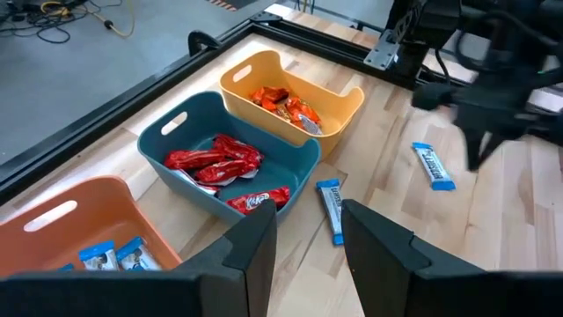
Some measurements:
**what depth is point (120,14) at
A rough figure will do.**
2.5 metres

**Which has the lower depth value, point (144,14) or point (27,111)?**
point (27,111)

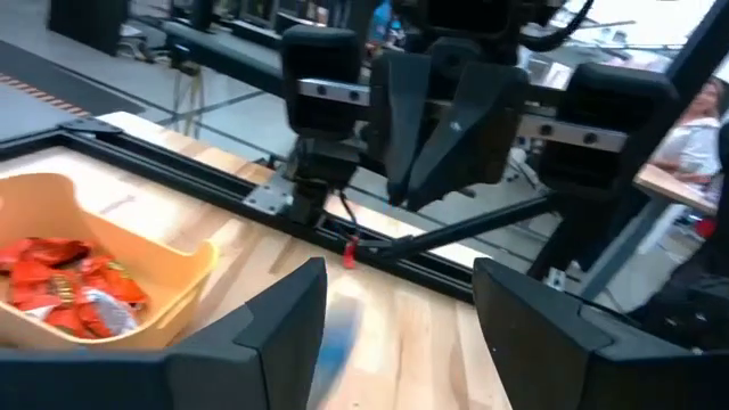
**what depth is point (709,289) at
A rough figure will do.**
0.5 metres

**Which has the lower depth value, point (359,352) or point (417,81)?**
point (417,81)

